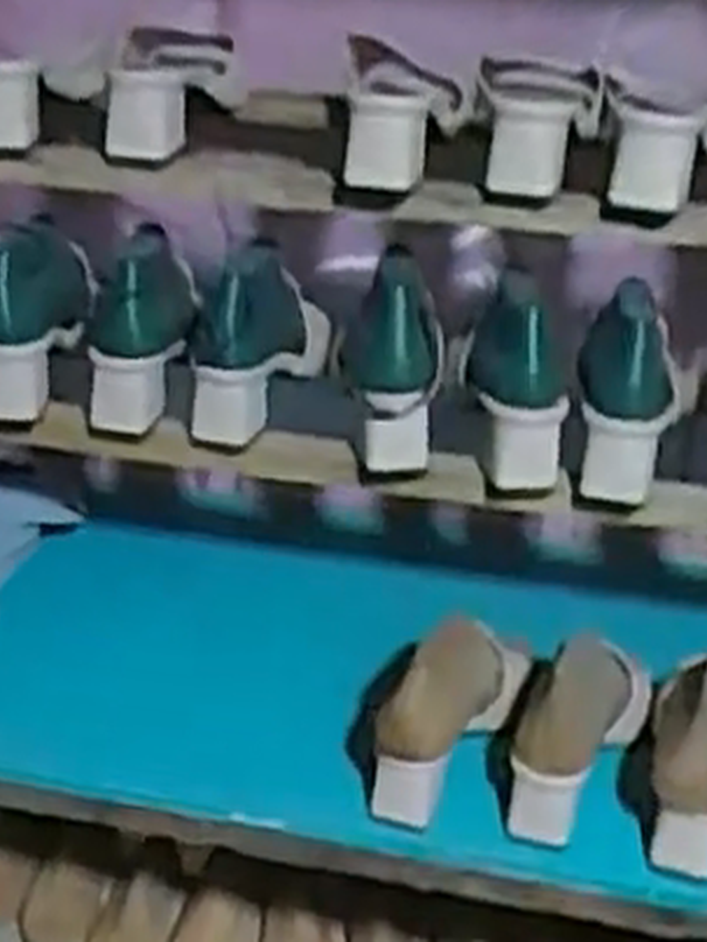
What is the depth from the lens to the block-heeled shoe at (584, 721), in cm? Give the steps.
Edges: (622, 650), (507, 832)
Physical size across the line of sight ≈ 16.5 cm
Apparent size = sqrt((622 - 507)^2 + (832 - 650)^2) = 215 px
Focal length ≈ 1550 px
Depth = focal length * physical size / apparent size = 1550 * 16.5 / 215 = 119.0 cm
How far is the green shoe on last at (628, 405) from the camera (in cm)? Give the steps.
Edges: (629, 276), (629, 507)
Physical size across the line of sight ≈ 16.3 cm
Apparent size = 507 - 276 = 231 px
Depth = focal length * physical size / apparent size = 1550 * 16.3 / 231 = 109.4 cm
